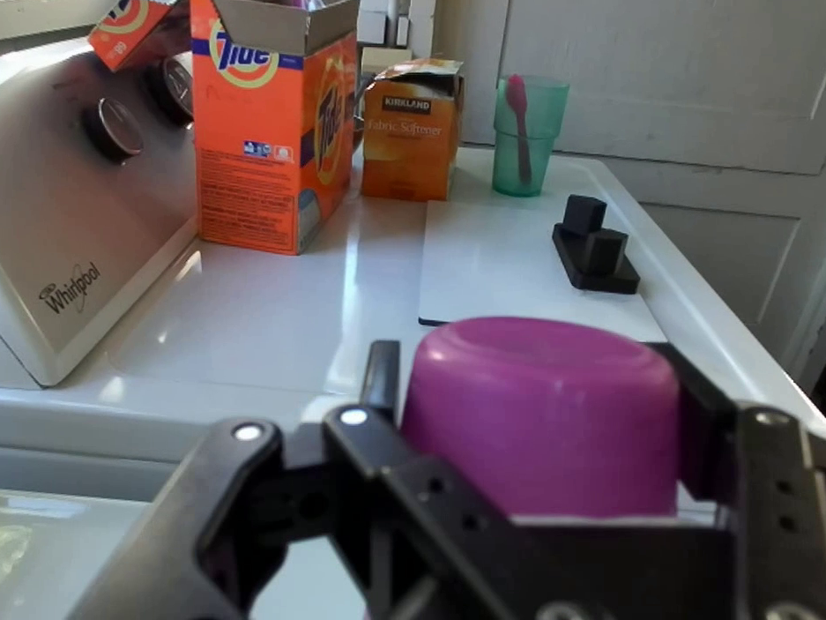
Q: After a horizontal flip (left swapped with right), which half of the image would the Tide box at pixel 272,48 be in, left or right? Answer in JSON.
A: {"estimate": "right"}
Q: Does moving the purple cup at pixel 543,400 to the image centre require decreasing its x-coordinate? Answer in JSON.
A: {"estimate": "yes"}
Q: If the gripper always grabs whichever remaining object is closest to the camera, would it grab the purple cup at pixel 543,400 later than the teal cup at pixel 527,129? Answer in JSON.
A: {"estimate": "no"}
